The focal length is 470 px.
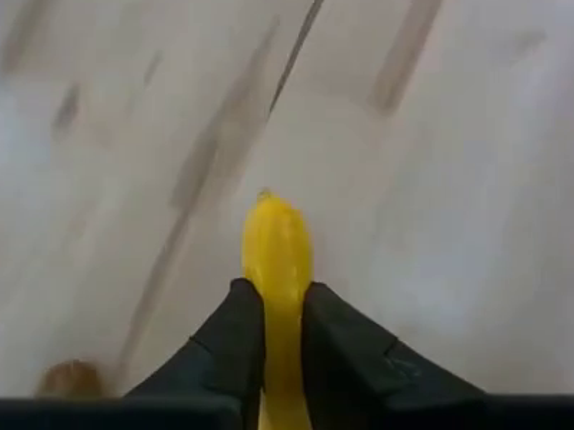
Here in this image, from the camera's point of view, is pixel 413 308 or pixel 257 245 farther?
pixel 413 308

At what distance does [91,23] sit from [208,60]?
60 millimetres

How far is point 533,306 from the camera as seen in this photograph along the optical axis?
0.530 feet

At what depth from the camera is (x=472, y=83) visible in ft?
0.59

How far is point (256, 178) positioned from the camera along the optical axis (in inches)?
7.03

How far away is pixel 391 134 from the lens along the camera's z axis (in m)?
0.18

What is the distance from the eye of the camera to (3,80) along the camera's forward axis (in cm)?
19.8

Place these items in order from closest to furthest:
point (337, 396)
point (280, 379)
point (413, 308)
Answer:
point (337, 396), point (280, 379), point (413, 308)

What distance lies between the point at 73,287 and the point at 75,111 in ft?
0.25

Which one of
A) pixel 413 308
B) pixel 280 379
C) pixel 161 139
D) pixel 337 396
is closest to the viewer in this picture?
pixel 337 396

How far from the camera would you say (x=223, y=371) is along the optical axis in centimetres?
6.4

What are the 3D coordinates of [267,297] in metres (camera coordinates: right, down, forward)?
(-0.004, 0.017, 0.098)

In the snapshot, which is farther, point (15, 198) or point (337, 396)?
point (15, 198)

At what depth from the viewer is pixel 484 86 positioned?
0.18 meters

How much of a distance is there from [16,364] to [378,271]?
143mm

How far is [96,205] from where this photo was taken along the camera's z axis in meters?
0.18

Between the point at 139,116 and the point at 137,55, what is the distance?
1.13 inches

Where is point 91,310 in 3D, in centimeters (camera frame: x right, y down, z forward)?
(-7.6, 3.7, 17.3)

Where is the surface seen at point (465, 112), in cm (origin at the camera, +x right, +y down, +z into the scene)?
(6.5, -3.7, 17.7)

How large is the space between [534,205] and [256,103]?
10.7cm

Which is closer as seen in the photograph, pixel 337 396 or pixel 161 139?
pixel 337 396

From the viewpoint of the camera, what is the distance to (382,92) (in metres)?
0.18

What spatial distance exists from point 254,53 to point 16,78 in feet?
0.36
